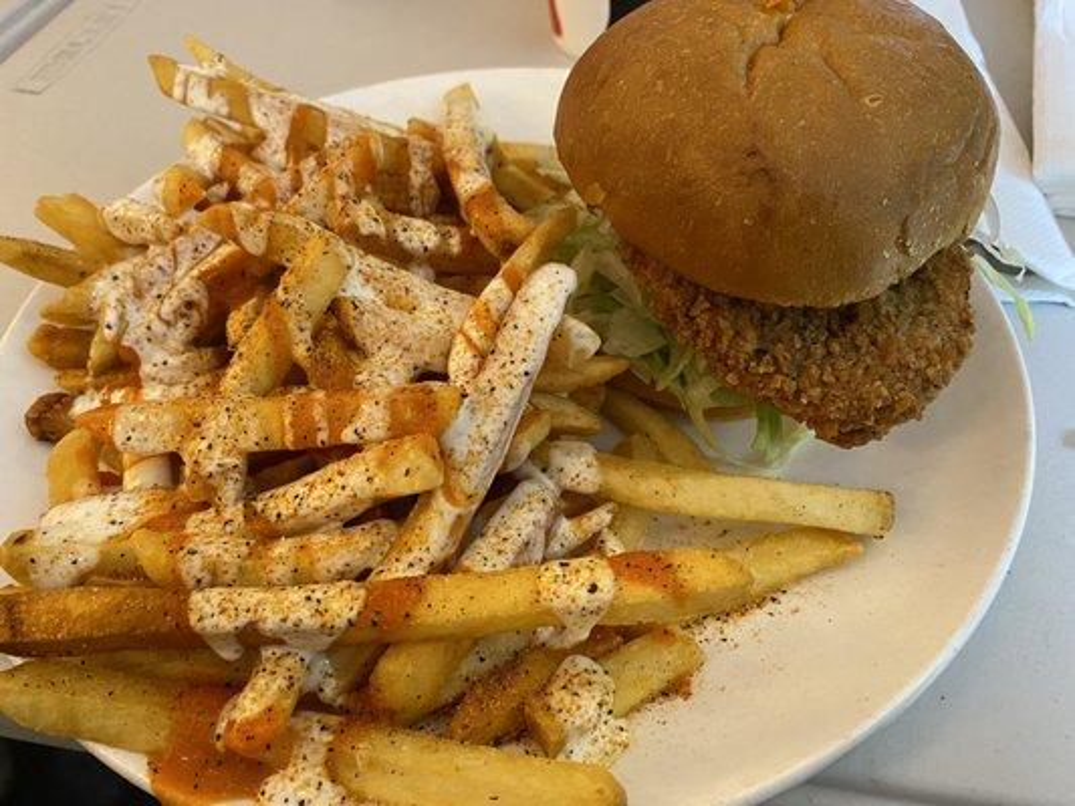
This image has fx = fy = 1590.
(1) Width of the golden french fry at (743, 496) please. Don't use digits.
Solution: one centimetre
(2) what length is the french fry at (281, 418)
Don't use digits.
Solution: nine centimetres
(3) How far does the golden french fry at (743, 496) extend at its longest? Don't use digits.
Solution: seven centimetres
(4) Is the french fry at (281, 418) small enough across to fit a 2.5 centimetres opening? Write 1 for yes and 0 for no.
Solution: 1
